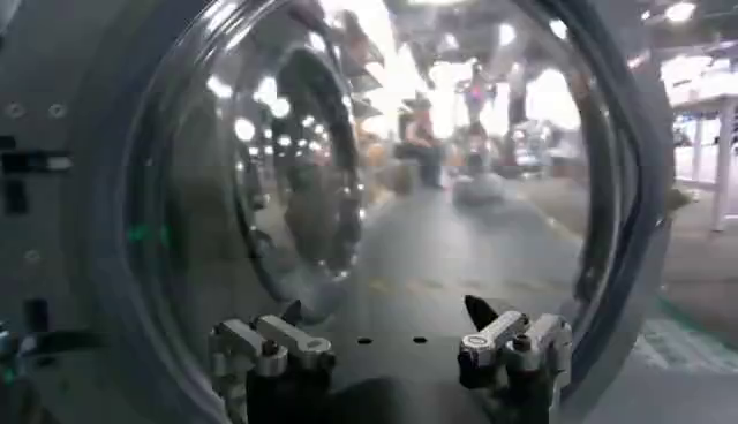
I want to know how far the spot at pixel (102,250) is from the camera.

About 23.4 cm.

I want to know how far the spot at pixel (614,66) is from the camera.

About 30.6 cm.

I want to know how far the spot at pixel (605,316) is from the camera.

About 34.7 cm.

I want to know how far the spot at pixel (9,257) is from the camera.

About 22.0 cm.

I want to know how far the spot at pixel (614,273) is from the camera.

About 34.5 cm.

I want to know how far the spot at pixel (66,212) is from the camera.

About 22.5 cm.

